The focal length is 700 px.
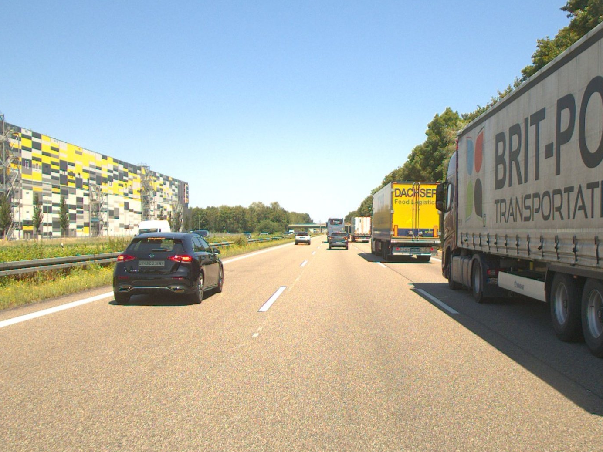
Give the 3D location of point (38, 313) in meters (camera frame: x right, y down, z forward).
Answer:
(-4.76, 1.51, 13.12)

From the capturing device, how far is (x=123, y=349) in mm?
9267

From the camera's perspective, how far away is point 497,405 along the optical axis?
6.17 meters

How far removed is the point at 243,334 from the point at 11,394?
414 cm

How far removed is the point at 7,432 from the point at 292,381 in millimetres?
2758

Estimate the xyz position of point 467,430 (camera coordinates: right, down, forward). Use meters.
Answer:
(1.29, 1.52, 5.39)

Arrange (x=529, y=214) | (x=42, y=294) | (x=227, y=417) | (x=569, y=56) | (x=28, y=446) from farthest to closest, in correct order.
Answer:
(x=42, y=294), (x=529, y=214), (x=569, y=56), (x=227, y=417), (x=28, y=446)

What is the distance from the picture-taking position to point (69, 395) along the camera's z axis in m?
6.70

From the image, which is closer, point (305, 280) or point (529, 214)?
point (529, 214)

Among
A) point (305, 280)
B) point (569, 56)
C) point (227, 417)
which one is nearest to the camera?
point (227, 417)

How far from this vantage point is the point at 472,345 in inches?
375

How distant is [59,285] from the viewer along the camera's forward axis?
17496 mm

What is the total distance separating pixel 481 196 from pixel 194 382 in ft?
31.7

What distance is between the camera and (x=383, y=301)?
50.5 ft

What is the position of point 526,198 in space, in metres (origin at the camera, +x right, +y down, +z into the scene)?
(3.81, -0.44, 11.72)

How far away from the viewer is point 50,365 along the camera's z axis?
27.0ft

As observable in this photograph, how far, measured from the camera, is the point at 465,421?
5.66 metres

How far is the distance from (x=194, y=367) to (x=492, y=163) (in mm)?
8422

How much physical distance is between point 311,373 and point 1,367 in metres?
3.45

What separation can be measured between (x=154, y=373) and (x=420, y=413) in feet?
10.3

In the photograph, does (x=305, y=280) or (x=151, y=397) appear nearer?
(x=151, y=397)

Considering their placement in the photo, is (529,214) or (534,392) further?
(529,214)

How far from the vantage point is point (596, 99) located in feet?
27.9
